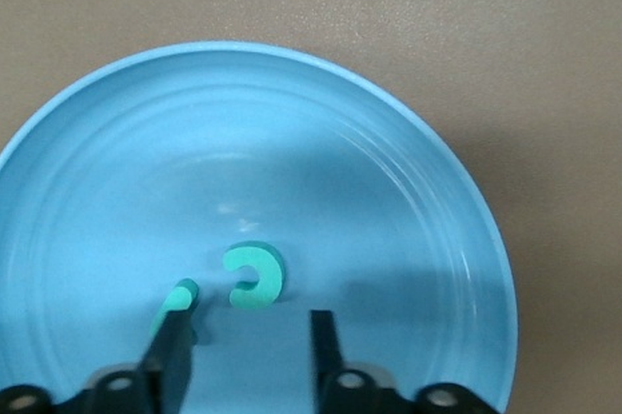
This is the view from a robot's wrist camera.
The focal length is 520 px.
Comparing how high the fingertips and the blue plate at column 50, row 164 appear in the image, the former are lower.
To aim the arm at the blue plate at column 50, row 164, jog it 7.4 centimeters to the left and 5.2 centimeters up.
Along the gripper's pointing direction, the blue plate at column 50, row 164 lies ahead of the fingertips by 2.8 centimeters.
